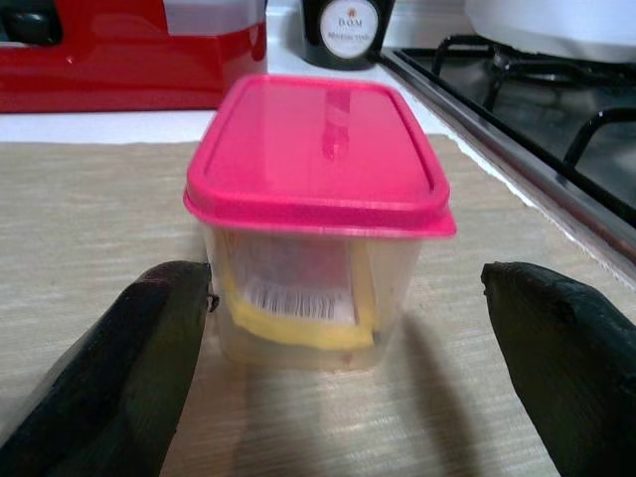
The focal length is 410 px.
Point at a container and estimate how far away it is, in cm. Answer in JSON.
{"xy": [318, 219], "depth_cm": 8.6}
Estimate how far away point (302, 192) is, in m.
0.087
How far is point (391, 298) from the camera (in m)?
0.127
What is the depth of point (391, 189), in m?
0.092
